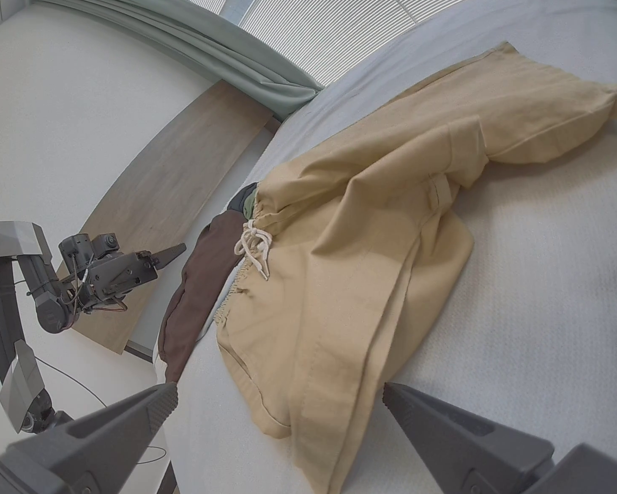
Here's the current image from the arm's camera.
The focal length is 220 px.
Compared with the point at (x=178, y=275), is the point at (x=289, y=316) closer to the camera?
yes

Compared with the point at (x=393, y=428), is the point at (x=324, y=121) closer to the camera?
no

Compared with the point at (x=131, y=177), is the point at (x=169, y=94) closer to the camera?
no

